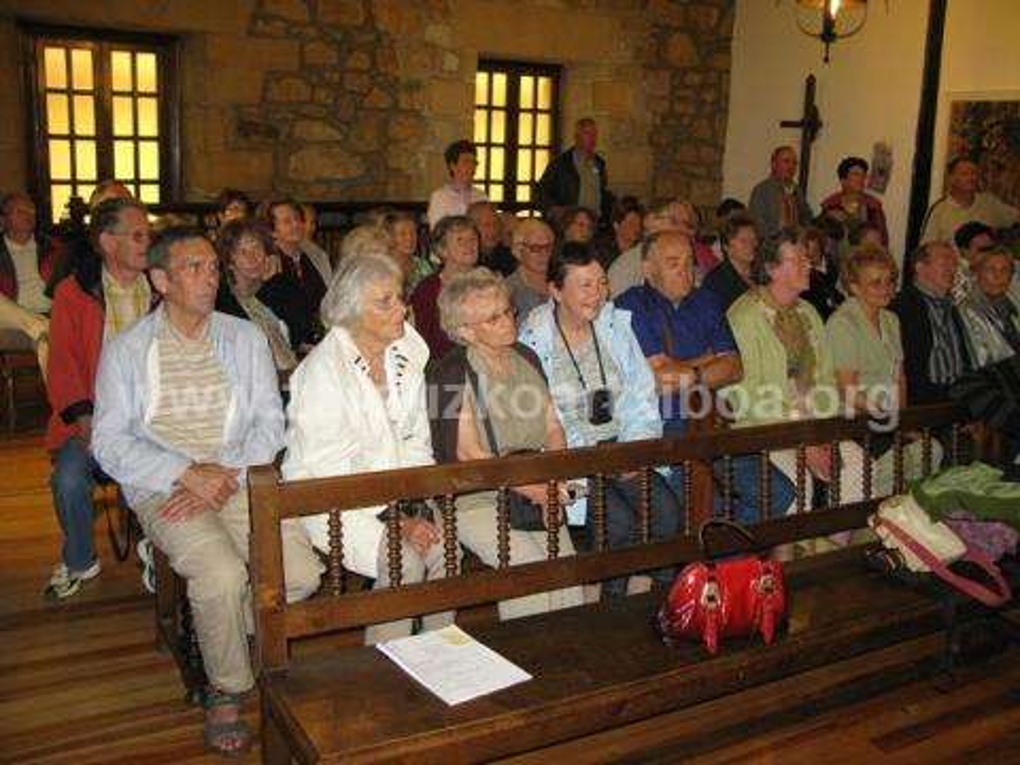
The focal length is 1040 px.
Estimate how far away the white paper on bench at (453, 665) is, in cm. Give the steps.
Edges: (375, 646), (531, 679)
Physical size ≈ 34.0 cm
Size in pixels = √((531 - 375)² + (679 - 646)²) = 159 px
Distance from the camera = focal length · physical size / size in pixels = 1040 · 34.0 / 159 = 222.4 cm
